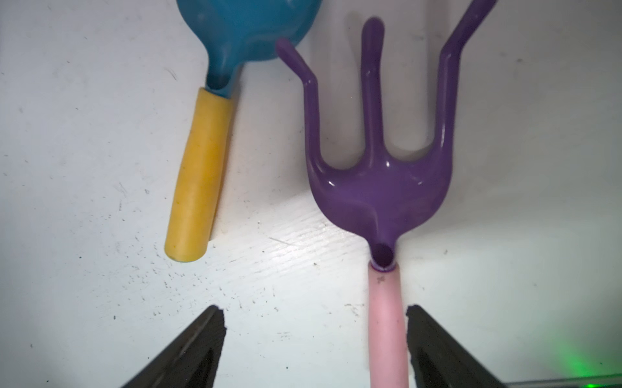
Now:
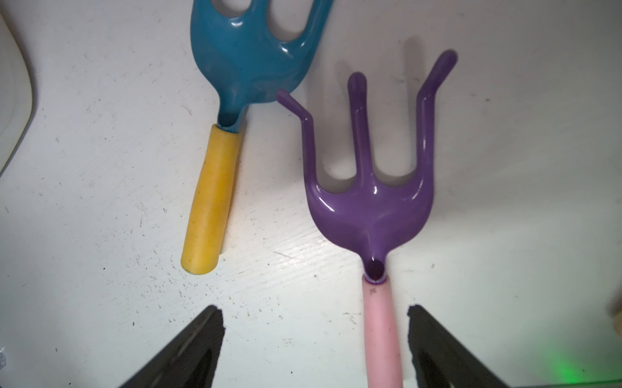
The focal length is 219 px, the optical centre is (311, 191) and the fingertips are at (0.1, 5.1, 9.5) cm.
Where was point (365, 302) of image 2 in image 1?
[370, 292]
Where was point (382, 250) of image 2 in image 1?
[391, 234]
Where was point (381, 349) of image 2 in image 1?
[388, 342]
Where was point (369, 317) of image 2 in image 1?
[374, 308]
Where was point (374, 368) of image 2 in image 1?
[379, 363]
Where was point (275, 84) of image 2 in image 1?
[275, 38]
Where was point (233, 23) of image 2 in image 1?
out of view
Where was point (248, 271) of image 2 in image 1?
[241, 259]
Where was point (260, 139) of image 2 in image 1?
[255, 108]
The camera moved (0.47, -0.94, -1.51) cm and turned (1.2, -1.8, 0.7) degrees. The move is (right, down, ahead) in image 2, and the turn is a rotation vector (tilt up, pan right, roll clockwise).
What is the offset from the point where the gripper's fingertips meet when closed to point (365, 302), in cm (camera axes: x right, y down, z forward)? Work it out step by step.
In image 1: (370, 292)
Lens distortion: small
Without the rotation = (370, 292) rotated by (-1.2, 1.8, -0.7) degrees = (379, 298)
Parallax in x = 379 − 365 = 14 px
Pixels from centre = 379 − 311 = 68 px
Depth = (focal length × move right − pixels from centre × move ahead) ÷ parallax = (219 × 0.47 − 68 × (-1.51)) ÷ 14 = (102.93 − (-102.68)) ÷ 14 = 205.61 ÷ 14 = 14.7 cm
Right of the camera ≈ 3.6 cm
Down from the camera ≈ 7.0 cm
From the fingertips = (right, down, depth) − fingertips = (3.6, 7.0, 14.7) − (0.1, 5.1, 9.5) = (3.5, 1.9, 5.2) cm
Between the fingers? no
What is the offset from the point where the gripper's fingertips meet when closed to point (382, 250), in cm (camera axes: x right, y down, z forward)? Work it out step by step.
In image 1: (391, 234)
Lens distortion: small
Without the rotation = (391, 234) rotated by (-1.2, 1.8, -0.7) degrees = (400, 238)
Parallax in x = 400 − 382 = 18 px
Pixels from centre = 400 − 311 = 89 px
Depth = (focal length × move right − pixels from centre × move ahead) ÷ parallax = (219 × 0.47 − 89 × (-1.51)) ÷ 18 = (102.93 − (-134.39)) ÷ 18 = 237.32 ÷ 18 = 13.2 cm
Right of the camera ≈ 4.3 cm
Down from the camera ≈ 3.3 cm
From the fingertips = (right, down, depth) − fingertips = (4.3, 3.3, 13.2) − (0.1, 5.1, 9.5) = (4.2, -1.8, 3.7) cm
Between the fingers? no
